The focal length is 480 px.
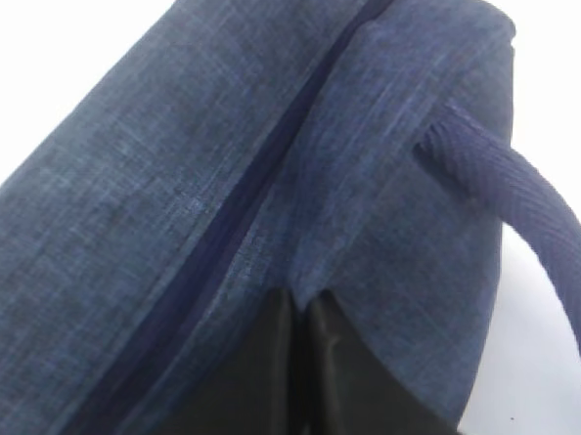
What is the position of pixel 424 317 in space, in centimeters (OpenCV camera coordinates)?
(3.6, 2.7, 13.0)

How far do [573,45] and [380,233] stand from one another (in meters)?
0.267

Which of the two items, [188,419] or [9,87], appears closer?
[188,419]

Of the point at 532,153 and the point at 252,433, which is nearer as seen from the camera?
the point at 252,433

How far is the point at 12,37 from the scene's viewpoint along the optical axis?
0.325 meters

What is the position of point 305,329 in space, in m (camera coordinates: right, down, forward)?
(0.003, 0.023, 0.100)

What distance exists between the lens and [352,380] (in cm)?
7.9

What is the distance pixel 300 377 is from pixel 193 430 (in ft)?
0.135

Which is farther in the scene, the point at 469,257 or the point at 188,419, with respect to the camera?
the point at 469,257

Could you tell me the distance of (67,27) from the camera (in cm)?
35.0

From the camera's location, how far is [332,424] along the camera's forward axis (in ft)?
0.221

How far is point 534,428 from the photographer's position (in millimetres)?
223

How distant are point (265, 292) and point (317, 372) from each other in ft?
0.127

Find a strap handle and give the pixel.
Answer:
[525,215]

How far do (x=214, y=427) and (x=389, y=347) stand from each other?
69 mm

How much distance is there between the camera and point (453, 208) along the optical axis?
0.431 ft

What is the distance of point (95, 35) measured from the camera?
1.209 ft

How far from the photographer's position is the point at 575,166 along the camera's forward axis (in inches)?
10.53
